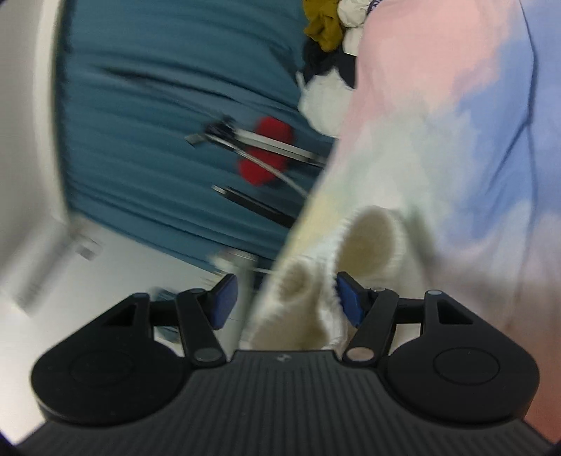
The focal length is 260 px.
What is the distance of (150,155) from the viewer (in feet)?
5.16

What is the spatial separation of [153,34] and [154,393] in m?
1.70

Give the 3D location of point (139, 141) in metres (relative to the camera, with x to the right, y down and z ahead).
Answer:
(-0.985, -0.532, 1.514)

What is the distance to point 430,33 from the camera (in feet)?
0.62

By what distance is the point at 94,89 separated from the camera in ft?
4.15

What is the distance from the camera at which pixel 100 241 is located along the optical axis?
1.87m

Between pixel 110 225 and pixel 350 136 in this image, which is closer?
pixel 350 136

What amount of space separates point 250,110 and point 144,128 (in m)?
0.73

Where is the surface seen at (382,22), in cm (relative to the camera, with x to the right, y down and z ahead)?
(13.8, -28.2, 27.3)

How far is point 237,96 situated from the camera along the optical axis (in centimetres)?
133.4

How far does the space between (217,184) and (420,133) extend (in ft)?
5.21

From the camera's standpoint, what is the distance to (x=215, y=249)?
6.653 ft

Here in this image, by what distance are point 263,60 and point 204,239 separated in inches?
53.89

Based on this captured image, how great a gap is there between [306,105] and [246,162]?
490 mm

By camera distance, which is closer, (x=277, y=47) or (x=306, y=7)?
(x=306, y=7)

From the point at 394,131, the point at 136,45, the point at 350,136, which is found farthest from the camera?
the point at 136,45

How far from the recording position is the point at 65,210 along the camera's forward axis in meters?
1.73

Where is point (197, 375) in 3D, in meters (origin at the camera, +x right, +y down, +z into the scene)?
(-0.020, 0.035, 0.050)

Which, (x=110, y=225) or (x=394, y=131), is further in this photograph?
(x=110, y=225)

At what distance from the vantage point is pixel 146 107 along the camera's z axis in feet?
4.51

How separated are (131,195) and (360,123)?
1944 millimetres

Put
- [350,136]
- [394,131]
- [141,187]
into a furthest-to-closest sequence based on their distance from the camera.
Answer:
[141,187]
[350,136]
[394,131]

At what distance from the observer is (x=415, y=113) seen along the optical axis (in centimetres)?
22.0
